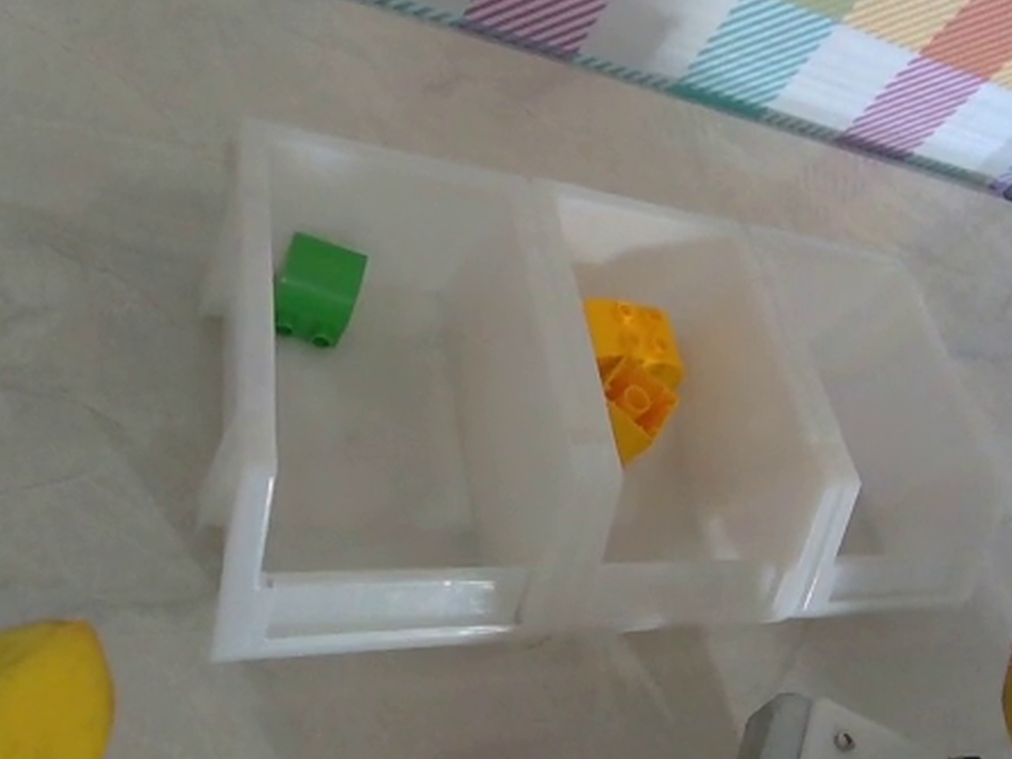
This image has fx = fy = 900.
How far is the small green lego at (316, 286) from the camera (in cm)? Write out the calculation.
Physical size ~ 4.0 cm
Opposite edges: (300, 336), (331, 243)
Size in the image = sqrt((331 - 300)**2 + (336 - 243)**2) = 98 px
Distance from the camera = focal length * physical size / size in the image = 900 * 4.0 / 98 = 36.7 cm
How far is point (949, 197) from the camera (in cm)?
77.0
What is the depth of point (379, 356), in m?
0.392
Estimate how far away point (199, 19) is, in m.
0.455
